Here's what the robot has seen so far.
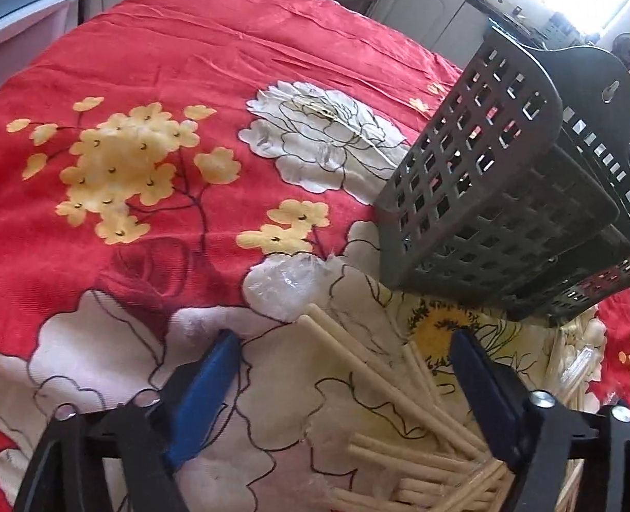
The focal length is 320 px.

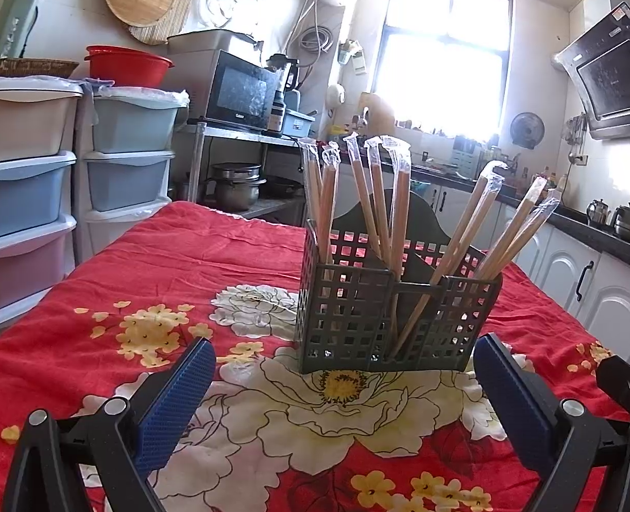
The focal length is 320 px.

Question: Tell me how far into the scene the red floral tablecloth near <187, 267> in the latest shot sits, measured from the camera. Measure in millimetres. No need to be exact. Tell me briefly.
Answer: 408 millimeters or so.

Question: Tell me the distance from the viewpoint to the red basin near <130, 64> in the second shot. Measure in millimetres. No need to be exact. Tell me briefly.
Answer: Looks like 654 millimeters.

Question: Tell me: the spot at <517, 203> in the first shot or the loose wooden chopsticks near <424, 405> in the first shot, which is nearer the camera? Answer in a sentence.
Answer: The spot at <517, 203> in the first shot is closest.

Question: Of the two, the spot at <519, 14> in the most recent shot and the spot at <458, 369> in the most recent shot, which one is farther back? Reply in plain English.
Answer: Looks like the spot at <519, 14> in the most recent shot.

